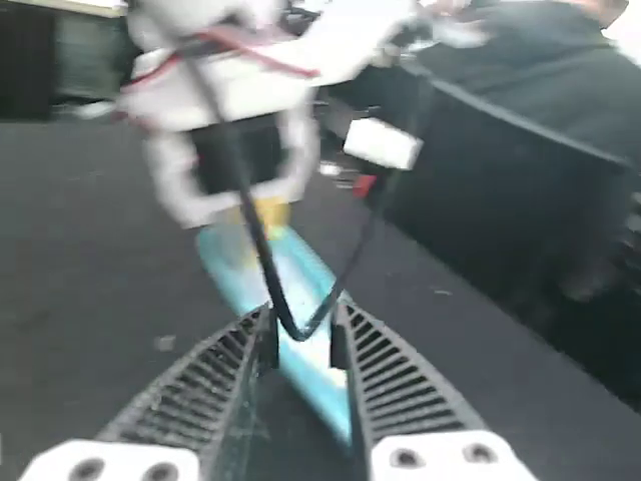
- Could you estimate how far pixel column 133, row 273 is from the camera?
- 36.7 cm.
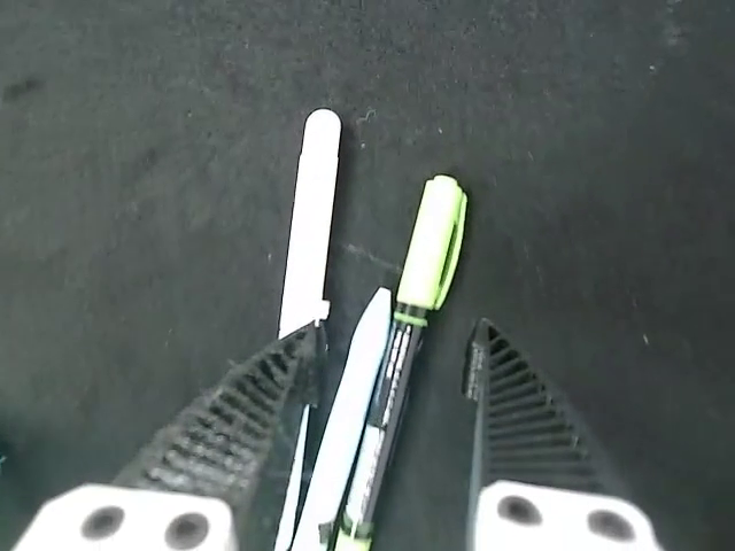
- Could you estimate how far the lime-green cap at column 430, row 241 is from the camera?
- 16.4 cm.
